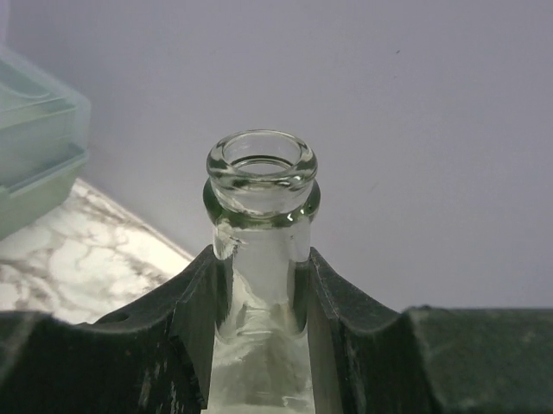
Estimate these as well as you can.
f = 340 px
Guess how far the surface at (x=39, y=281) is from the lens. 48.4cm
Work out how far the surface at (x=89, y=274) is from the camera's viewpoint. 53.1cm
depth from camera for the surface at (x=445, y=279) 54.2cm
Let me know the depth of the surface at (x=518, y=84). 40.6cm
